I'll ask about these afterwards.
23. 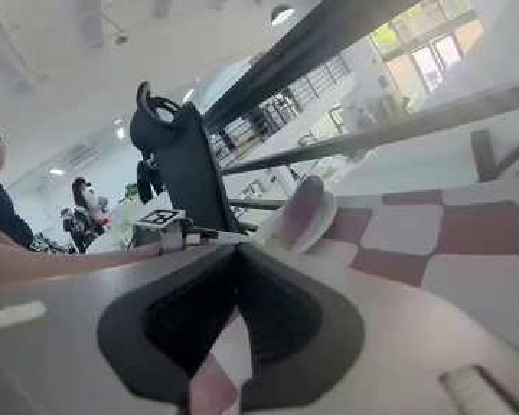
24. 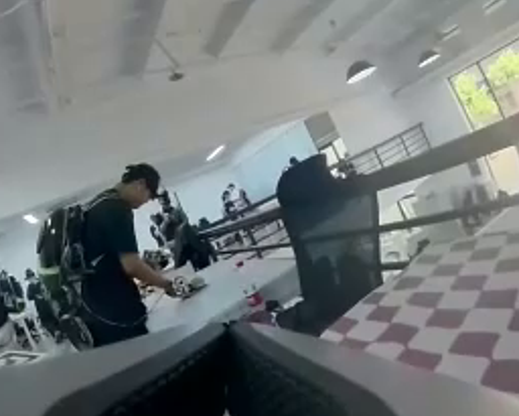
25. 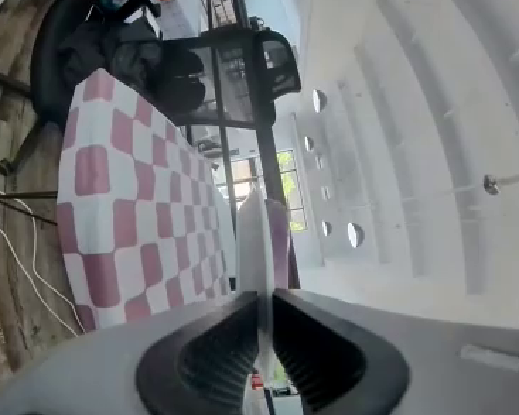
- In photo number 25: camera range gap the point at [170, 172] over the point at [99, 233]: 0.9 feet
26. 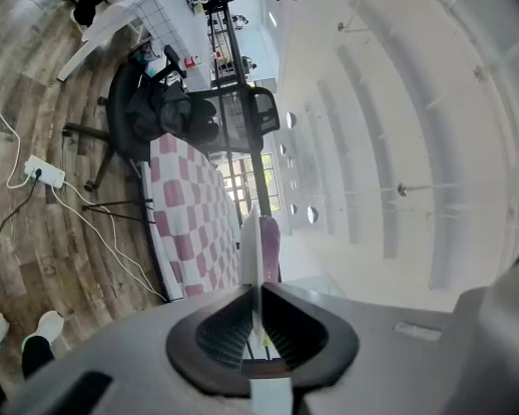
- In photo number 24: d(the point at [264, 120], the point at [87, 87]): 9.9 feet
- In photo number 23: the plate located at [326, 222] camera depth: 1.2 feet
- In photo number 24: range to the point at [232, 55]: 16.8 feet
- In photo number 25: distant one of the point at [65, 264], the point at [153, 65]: The point at [153, 65]
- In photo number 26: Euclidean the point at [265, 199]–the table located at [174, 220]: 2.6 feet
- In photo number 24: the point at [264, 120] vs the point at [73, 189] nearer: The point at [73, 189]
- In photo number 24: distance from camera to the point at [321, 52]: 19.6 feet
